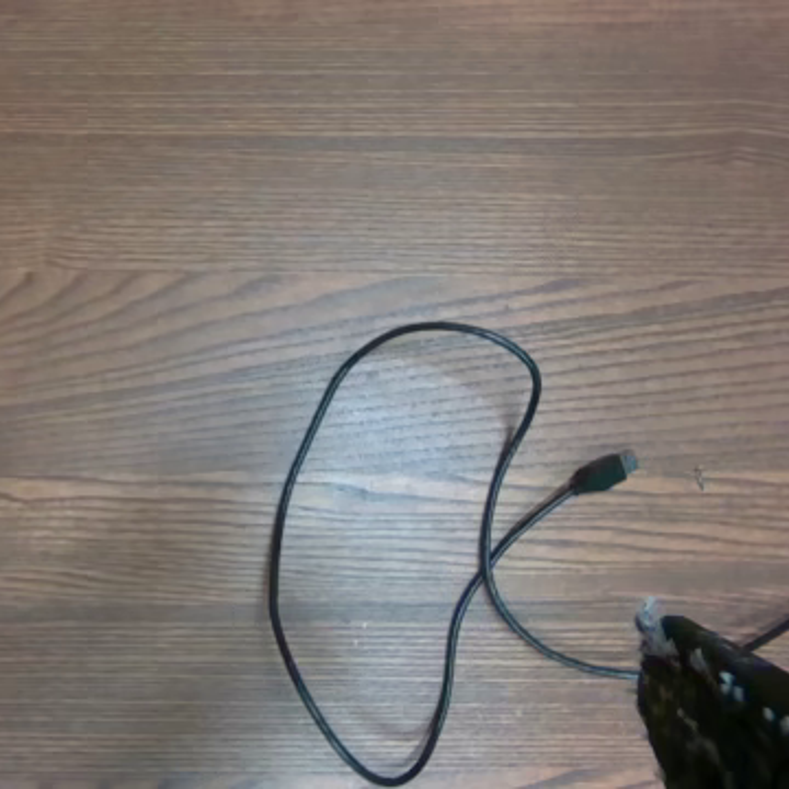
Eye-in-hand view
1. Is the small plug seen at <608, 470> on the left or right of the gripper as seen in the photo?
Right, that's it.
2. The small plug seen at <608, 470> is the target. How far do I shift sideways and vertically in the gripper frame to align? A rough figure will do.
Go 18 cm to the right and 15 cm down.
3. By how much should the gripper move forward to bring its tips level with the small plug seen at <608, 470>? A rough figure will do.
Roughly 28 cm ahead of the tips.
